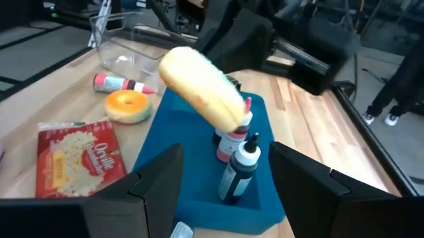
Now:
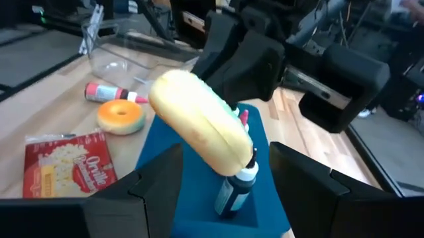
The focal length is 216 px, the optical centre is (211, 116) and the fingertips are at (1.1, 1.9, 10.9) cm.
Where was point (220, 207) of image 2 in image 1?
[223, 192]
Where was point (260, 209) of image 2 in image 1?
[262, 194]
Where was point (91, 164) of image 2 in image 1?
[100, 150]
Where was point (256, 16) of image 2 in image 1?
out of view
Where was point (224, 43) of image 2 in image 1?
[221, 20]
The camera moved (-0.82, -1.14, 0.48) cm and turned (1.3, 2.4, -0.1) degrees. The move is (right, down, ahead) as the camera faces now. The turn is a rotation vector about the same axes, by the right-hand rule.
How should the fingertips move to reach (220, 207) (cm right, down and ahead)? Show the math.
In image 1: (223, 192)
Lens distortion: small
Without the rotation = (223, 192) rotated by (-1.3, -2.4, 0.1) degrees = (214, 197)
Parallax in y = 197 - 207 = -10 px
Pixels from centre = 197 - 116 = 81 px
Depth = (focal length * move down - pixels from centre * move ahead) / parallax = (216 * (-1.14) - 81 * 0.48) / (-10) = (-246.24 - 38.88) / (-10) = -285.12 / (-10) = 28.5 cm
Right of the camera = (x - centre x) * depth / focal length = (220 - 211) * 28.5 / 216 = 1.2 cm
Down from the camera = (y - centre y) * depth / focal length = (207 - 116) * 28.5 / 216 = 12.0 cm
Offset = (right, down, depth) - fingertips = (1.2, 12.0, 28.5) - (1.1, 1.9, 10.9) = (0.1, 10.1, 17.6) cm
Between the fingers? no
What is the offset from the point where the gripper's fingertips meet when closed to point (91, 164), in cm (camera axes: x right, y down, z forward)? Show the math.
In image 1: (100, 150)
Lens distortion: small
Without the rotation = (100, 150) rotated by (-1.3, -2.4, 0.1) degrees = (88, 156)
Parallax in y = 156 - 164 = -8 px, too small to triangulate
Depth ~ 29.6 cm
Right of the camera ~ -16.6 cm
Down from the camera ~ 6.6 cm
Offset = (right, down, depth) - fingertips = (-16.6, 6.6, 29.6) - (1.1, 1.9, 10.9) = (-17.7, 4.7, 18.7) cm
Between the fingers? no
